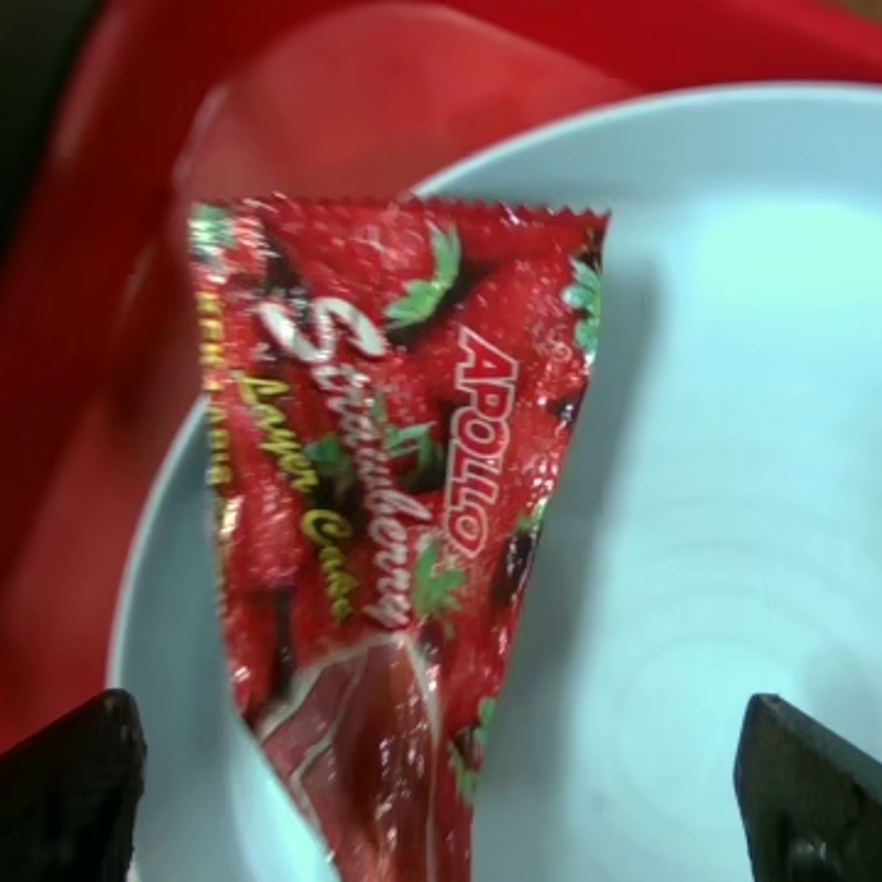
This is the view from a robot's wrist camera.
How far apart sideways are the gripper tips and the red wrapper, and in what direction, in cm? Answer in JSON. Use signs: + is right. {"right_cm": -0.5}
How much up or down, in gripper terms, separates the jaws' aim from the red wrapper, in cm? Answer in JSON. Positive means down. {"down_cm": -4.1}
